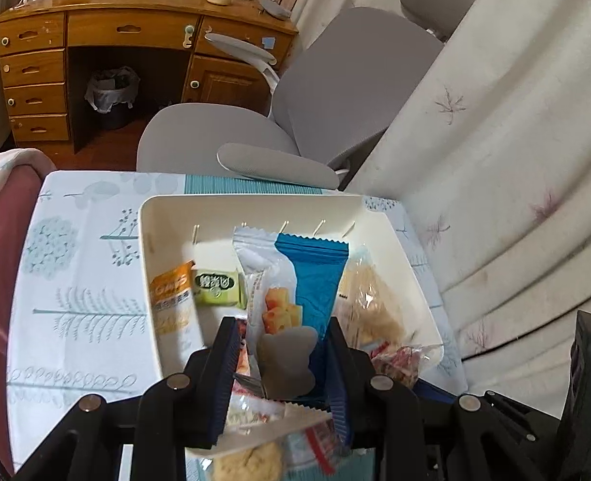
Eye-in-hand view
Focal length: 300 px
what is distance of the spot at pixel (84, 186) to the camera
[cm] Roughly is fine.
33 cm

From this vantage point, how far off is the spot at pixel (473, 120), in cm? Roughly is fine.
40 cm

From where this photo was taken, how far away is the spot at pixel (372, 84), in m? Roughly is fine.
0.56 m

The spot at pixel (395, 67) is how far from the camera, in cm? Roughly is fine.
53 cm

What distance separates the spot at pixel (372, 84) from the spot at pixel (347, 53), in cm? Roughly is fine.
16 cm

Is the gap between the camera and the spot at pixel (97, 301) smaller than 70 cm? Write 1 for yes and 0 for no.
1

